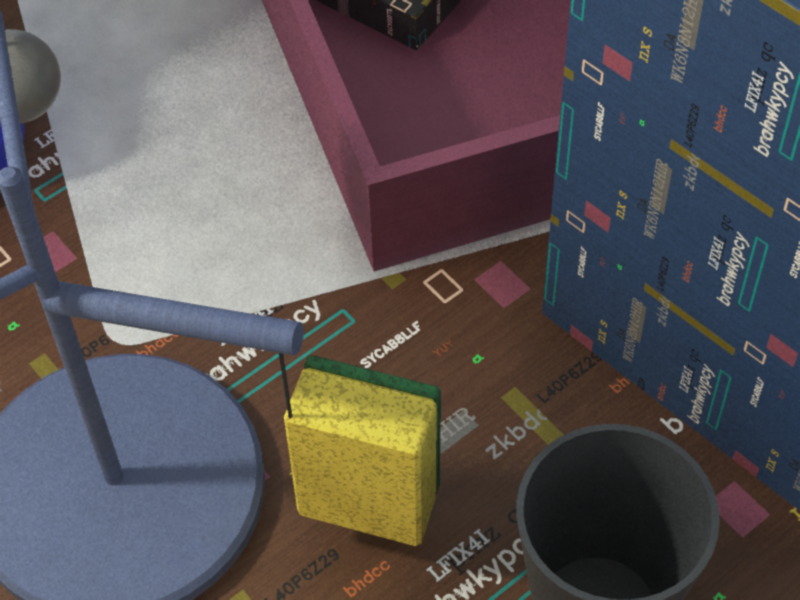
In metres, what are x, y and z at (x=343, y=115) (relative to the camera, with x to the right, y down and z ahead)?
(-0.029, -0.093, 0.847)

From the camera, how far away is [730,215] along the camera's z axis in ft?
2.260

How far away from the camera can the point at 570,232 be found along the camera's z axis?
2.603 feet

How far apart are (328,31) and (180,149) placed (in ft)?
0.382

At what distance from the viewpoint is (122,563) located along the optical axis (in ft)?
2.557

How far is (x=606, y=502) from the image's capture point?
75.2 cm

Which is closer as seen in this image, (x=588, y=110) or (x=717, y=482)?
(x=588, y=110)

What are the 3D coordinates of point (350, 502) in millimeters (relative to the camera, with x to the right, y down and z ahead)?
(-22, 90, 749)

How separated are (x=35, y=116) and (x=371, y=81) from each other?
0.282 metres

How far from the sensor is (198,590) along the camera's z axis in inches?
30.61

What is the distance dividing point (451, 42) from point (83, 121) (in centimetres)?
21.5

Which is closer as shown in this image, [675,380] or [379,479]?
[379,479]

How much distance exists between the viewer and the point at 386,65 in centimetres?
96.0

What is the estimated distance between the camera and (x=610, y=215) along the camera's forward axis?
29.82 inches

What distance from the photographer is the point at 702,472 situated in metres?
0.698

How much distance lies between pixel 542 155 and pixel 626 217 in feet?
0.370

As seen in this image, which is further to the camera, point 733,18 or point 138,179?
point 138,179
